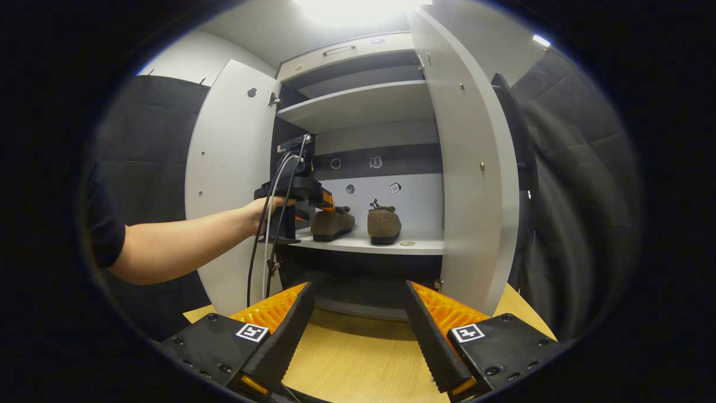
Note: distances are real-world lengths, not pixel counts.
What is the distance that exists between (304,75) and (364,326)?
95.2cm

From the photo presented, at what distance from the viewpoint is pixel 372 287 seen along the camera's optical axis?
1.650 ft

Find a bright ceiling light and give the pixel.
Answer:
(359, 3)

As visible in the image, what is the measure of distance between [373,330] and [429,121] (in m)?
0.81

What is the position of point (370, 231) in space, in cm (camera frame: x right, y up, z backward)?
(2.9, -8.1, -43.8)

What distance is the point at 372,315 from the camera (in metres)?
0.36

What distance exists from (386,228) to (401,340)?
0.35 m

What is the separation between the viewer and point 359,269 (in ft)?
2.20

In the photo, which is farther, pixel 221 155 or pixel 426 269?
pixel 426 269

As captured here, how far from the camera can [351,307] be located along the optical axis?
0.39 m

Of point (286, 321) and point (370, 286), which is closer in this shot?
point (286, 321)

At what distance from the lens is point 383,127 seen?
2.162 ft

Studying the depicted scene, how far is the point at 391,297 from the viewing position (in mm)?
437

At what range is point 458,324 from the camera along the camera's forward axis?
7.1cm

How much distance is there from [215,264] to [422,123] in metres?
0.83

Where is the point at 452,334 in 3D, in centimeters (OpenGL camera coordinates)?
(4.5, -7.2, -5.8)

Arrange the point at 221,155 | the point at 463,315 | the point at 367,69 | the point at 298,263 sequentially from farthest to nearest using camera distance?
the point at 298,263 > the point at 367,69 > the point at 221,155 > the point at 463,315

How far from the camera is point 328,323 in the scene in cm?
43.7
